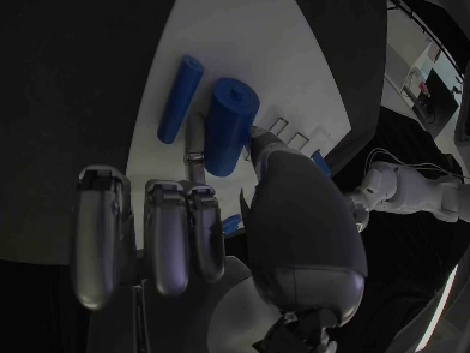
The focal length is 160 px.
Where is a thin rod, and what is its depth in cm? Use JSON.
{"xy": [180, 97], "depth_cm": 8.9}
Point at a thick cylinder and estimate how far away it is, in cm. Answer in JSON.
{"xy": [228, 125], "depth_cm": 9.8}
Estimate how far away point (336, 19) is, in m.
0.103
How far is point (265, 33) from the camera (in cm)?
9.5
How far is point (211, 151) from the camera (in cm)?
11.5
